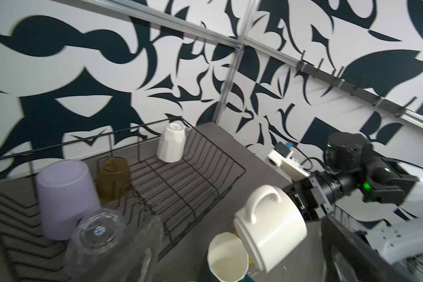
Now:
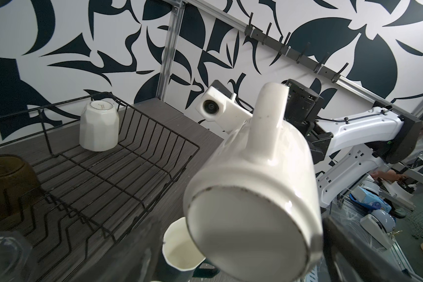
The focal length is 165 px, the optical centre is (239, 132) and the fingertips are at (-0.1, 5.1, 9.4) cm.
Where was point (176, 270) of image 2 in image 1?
[217, 279]
